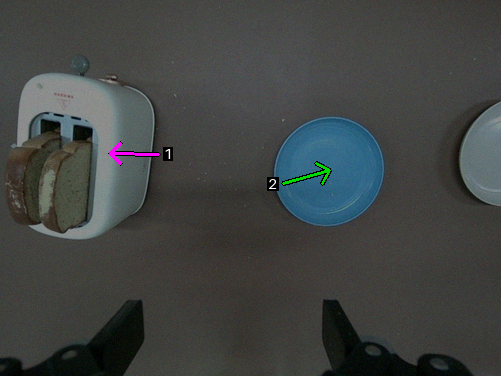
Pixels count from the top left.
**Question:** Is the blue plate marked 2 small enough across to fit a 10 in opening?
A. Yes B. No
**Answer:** A

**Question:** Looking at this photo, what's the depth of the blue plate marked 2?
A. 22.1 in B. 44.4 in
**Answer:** A

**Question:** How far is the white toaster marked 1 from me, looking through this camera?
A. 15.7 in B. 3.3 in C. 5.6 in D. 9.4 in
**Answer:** A

